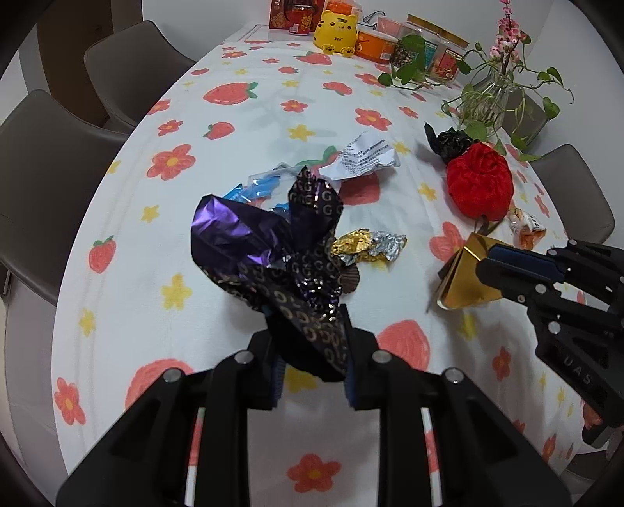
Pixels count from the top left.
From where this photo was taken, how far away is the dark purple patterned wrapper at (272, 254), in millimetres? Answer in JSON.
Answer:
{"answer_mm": 93}
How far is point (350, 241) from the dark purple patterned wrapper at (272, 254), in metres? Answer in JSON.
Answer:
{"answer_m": 0.081}
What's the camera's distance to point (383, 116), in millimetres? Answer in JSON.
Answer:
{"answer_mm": 291}
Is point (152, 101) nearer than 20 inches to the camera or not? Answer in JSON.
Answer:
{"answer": false}
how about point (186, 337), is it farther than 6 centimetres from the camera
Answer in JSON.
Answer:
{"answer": true}
